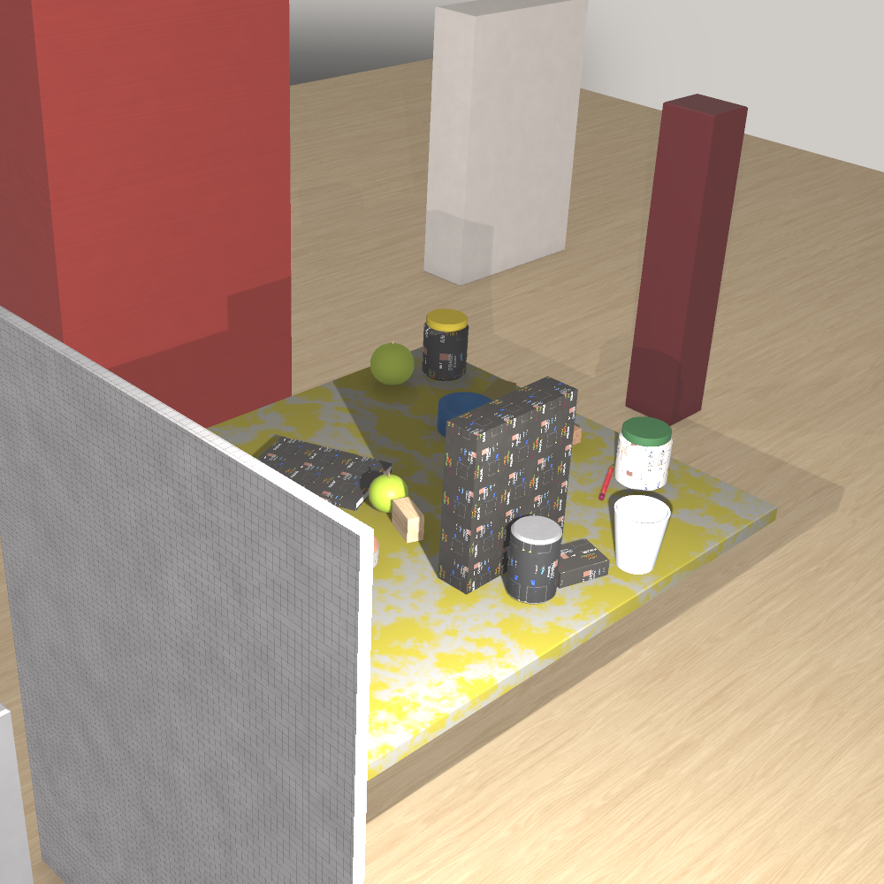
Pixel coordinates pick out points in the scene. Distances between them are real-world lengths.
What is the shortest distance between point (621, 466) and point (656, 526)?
27.7 cm

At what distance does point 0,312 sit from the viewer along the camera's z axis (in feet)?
6.39

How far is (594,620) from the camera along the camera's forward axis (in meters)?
1.96

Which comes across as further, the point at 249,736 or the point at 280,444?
the point at 280,444

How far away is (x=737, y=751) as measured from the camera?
113.13 inches

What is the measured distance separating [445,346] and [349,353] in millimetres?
1954

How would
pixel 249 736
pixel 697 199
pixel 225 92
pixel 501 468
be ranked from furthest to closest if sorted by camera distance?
1. pixel 697 199
2. pixel 225 92
3. pixel 501 468
4. pixel 249 736

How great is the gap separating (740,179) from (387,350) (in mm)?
4191

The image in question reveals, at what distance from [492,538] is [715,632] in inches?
55.41

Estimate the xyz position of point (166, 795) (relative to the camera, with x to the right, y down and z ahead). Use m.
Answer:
(-0.412, 0.528, 2.047)

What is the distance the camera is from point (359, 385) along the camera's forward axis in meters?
2.57

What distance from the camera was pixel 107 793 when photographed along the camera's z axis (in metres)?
2.21

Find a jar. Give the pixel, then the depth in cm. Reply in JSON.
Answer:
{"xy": [643, 453], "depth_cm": 223.9}

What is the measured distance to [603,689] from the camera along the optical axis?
3.03 m

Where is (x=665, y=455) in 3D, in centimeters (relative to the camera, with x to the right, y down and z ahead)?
(36.7, 2.3, 225.3)

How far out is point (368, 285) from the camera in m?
5.01

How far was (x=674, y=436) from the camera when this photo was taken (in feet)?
13.43

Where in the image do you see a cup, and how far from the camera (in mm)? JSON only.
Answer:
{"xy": [639, 532], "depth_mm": 2017}

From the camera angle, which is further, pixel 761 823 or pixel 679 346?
pixel 679 346
